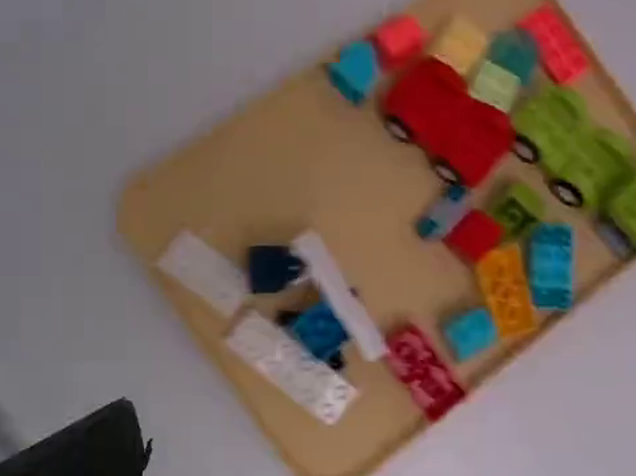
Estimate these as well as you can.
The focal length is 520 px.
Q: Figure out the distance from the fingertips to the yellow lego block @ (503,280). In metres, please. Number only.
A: 0.299
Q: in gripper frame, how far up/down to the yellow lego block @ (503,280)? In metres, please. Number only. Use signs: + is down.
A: 0.124
